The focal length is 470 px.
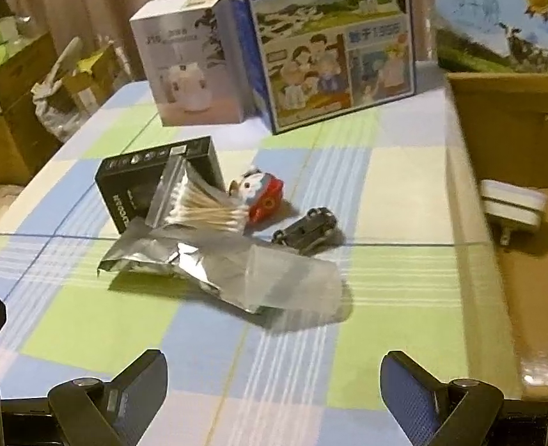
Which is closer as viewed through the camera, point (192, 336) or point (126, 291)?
point (192, 336)

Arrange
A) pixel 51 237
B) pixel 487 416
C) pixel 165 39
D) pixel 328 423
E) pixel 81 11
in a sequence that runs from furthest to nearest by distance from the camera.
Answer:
1. pixel 81 11
2. pixel 165 39
3. pixel 51 237
4. pixel 328 423
5. pixel 487 416

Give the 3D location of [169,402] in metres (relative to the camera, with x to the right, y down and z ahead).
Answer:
(-0.080, 0.136, 0.341)

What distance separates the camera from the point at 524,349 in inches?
12.50

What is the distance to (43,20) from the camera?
68.81 inches

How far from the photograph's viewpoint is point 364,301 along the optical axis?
15.34 inches

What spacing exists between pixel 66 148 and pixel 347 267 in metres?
0.541

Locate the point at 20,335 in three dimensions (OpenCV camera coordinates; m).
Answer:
(-0.255, 0.111, 0.424)

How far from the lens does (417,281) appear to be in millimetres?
396

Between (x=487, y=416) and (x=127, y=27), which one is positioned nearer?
(x=487, y=416)

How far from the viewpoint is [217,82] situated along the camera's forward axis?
0.647 meters

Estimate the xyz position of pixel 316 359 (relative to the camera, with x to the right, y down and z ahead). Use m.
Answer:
(0.032, 0.103, 0.352)

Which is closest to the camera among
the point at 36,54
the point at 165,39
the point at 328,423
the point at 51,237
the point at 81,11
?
the point at 328,423

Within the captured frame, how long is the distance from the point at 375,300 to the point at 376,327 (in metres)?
0.029

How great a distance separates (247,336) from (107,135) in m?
0.493

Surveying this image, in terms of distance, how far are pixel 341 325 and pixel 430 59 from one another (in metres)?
0.602

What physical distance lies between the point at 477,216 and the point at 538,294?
0.481 feet

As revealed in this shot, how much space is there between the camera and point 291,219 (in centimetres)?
49.2

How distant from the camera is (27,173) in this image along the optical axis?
4.205 feet

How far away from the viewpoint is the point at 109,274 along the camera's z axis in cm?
47.6

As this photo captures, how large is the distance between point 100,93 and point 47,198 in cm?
71.0

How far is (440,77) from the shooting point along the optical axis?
0.702 metres
